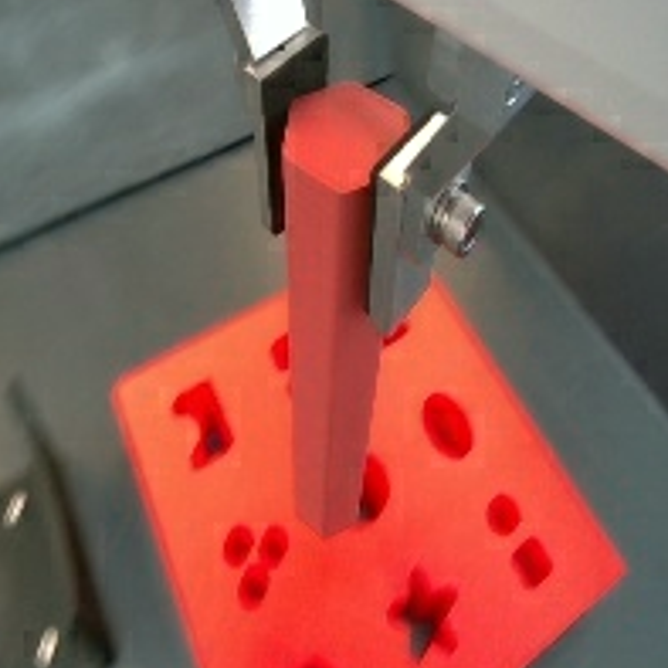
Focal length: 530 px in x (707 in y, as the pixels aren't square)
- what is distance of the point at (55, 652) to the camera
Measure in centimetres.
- 29.8 cm
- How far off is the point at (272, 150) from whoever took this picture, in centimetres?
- 13.6 cm
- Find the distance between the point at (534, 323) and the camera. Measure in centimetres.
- 45.0 cm
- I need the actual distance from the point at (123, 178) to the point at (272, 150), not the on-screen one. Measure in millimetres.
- 393 mm
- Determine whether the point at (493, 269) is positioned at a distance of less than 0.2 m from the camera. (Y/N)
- N
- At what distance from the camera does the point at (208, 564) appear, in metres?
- 0.288 m
